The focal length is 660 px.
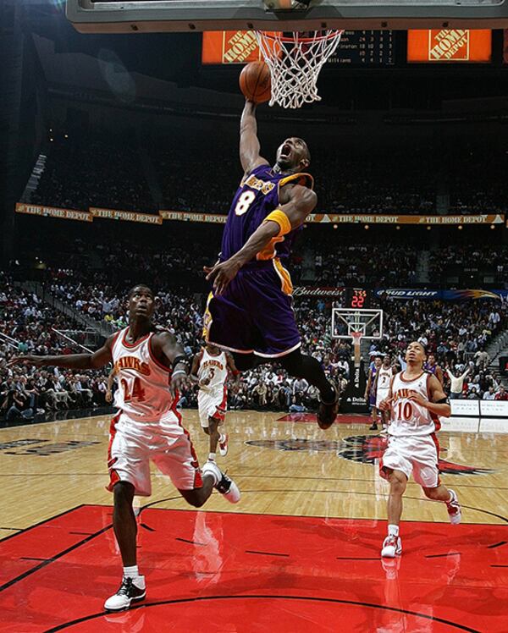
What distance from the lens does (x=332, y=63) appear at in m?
23.4

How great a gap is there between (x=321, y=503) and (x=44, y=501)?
2710 millimetres

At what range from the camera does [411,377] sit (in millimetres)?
5586

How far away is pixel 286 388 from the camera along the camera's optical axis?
19969mm

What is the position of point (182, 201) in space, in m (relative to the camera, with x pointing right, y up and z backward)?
(-3.52, 5.65, -32.66)

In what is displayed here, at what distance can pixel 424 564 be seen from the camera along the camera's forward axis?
4684mm

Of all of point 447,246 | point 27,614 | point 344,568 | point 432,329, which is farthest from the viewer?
point 447,246

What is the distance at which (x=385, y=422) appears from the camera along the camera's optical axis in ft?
41.3

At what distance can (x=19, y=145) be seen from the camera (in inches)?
1037

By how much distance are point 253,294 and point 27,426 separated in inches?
417

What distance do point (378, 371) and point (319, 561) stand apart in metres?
9.34

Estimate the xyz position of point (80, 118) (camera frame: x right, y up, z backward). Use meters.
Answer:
(-8.37, 9.51, -31.92)

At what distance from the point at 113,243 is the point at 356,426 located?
19.4 m

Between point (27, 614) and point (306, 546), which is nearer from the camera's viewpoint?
point (27, 614)

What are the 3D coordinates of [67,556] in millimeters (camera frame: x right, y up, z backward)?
(-1304, -1677, -4633)

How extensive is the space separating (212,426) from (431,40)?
19.7 m

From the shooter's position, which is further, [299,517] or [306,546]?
[299,517]

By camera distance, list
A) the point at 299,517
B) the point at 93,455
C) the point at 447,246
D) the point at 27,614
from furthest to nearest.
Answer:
the point at 447,246 → the point at 93,455 → the point at 299,517 → the point at 27,614

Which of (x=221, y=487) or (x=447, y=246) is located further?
(x=447, y=246)

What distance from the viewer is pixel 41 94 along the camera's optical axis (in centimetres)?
2936

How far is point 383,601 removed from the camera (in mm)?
3912

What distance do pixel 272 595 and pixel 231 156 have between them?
105 feet

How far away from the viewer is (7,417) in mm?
14016
